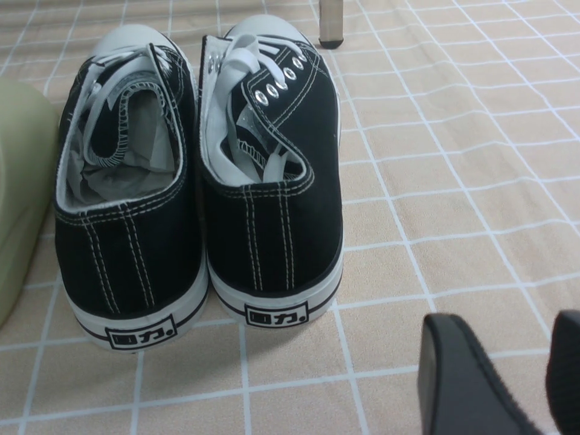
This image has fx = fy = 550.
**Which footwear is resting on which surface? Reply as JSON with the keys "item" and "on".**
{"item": "pair of black and white sneakers", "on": "tiled floor"}

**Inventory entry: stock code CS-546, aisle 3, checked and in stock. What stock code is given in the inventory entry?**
The stock code is CS-546.

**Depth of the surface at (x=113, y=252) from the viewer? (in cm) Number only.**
22.4

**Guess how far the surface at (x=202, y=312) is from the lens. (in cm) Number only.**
28.0

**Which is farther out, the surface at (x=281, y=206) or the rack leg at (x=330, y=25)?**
rack leg at (x=330, y=25)

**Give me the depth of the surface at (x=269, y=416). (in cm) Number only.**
23.7

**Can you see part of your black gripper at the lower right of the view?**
Yes, it's visible.

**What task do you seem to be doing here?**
I seem to be picking up or arranging a pair of shoes.

